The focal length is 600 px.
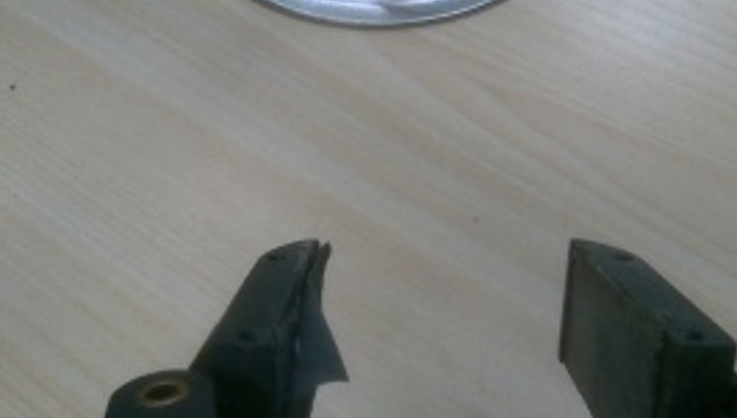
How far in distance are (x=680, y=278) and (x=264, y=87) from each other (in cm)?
13.8

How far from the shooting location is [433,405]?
0.485ft

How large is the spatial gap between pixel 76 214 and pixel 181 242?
0.033 m

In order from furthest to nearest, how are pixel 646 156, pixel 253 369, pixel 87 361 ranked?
pixel 646 156, pixel 87 361, pixel 253 369

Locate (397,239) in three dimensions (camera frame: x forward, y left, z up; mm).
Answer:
(171, -8, -9)

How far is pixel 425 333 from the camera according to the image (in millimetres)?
157

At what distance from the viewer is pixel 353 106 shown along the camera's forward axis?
0.635ft

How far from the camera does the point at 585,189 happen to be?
0.177 meters

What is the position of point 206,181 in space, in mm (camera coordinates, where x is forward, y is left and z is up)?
(182, 48, 8)

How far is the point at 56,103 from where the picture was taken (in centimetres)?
19.8

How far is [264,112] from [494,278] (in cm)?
8.9

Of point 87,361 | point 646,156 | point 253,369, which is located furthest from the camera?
point 646,156

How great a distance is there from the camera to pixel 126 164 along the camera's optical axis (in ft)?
0.610

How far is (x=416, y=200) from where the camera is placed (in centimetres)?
17.7

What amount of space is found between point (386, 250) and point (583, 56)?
3.79 inches

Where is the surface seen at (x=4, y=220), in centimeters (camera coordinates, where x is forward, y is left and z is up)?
(17.7, 10.5, -0.3)

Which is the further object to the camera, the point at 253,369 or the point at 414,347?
the point at 414,347

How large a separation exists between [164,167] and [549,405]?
12.9 cm

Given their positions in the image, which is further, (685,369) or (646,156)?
(646,156)

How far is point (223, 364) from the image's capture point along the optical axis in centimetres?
6.7

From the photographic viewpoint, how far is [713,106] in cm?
19.0

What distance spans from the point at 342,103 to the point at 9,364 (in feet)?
0.388
